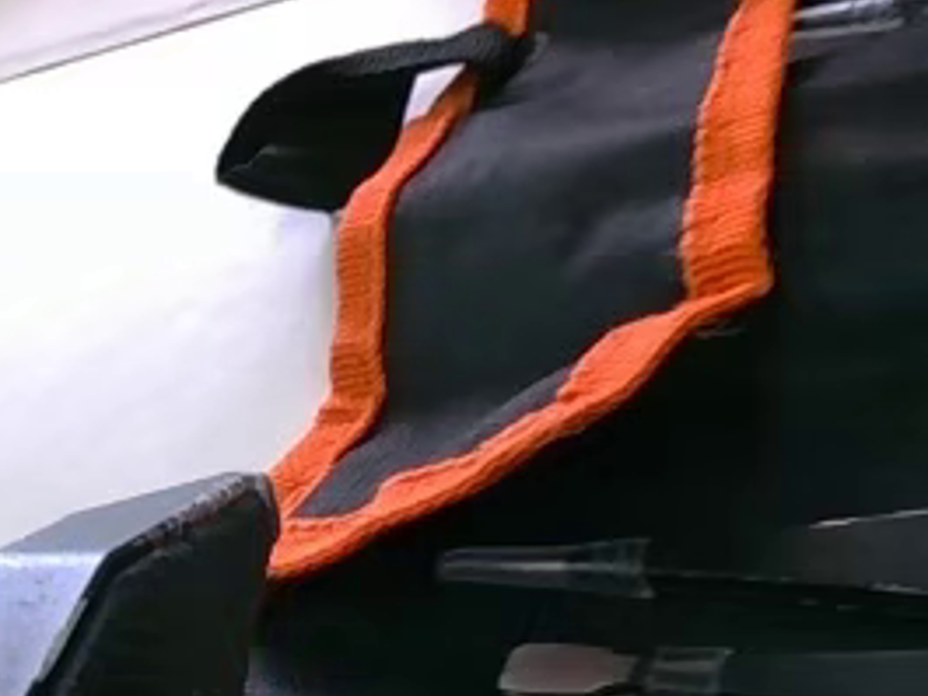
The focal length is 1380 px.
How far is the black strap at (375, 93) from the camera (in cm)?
21.3
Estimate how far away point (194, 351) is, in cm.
20.7
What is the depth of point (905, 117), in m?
0.16
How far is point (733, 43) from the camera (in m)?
0.19
